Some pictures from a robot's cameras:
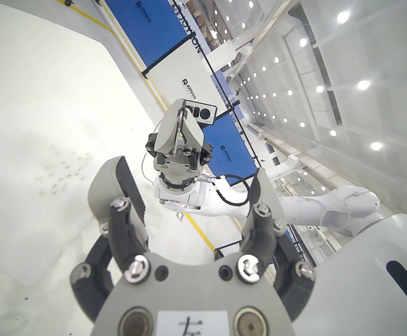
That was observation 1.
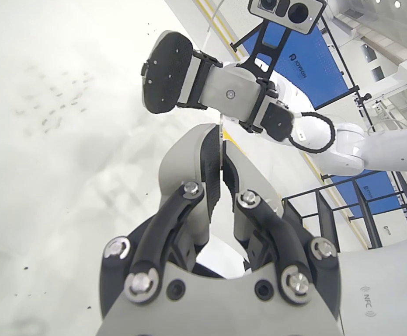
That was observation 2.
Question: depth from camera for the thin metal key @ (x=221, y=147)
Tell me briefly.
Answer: The camera is 0.4ft from the thin metal key @ (x=221, y=147).

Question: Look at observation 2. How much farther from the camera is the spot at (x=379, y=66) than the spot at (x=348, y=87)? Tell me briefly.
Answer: About 7.7ft.

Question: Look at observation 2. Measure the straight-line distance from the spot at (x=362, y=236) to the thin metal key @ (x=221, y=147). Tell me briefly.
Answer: Just about 18.7ft.

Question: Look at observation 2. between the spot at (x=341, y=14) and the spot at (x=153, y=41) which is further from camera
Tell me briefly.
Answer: The more distant is the spot at (x=341, y=14).

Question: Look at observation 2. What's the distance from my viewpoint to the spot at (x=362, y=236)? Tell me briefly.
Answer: About 14.3ft from the camera.

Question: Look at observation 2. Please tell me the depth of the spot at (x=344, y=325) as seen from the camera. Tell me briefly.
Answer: Somewhere near 0.9ft.

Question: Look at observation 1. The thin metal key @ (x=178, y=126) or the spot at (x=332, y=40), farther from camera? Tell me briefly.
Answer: The spot at (x=332, y=40) is further.

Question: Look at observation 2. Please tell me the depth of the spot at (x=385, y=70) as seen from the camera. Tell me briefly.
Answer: It's roughly 16.1ft from the lens.

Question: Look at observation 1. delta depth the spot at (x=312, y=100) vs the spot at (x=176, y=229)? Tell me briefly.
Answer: by 10.5ft

